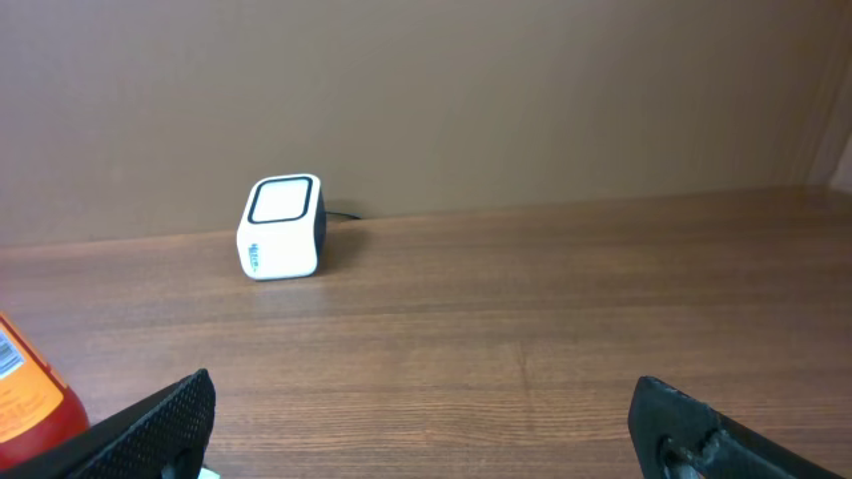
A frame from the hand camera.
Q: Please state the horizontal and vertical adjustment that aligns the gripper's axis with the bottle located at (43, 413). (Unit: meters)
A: It's 0.241 meters left and 0.142 meters down in the gripper's frame.
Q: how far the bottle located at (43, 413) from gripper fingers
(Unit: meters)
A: About 0.307 meters straight-line.
